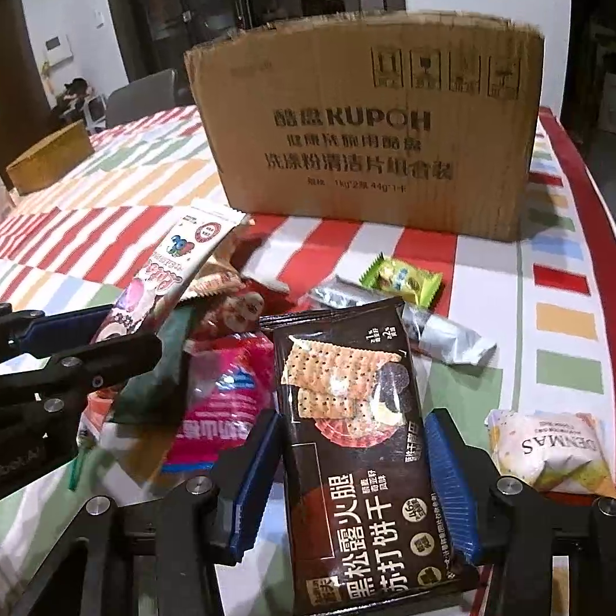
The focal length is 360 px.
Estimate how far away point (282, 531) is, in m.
0.131
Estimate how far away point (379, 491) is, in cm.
10.3
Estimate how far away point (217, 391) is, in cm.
14.5
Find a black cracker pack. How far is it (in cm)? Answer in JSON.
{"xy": [348, 385], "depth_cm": 12.5}
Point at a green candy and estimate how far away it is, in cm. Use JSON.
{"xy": [400, 280], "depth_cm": 20.2}
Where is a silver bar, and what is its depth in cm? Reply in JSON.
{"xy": [441, 336], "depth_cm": 17.1}
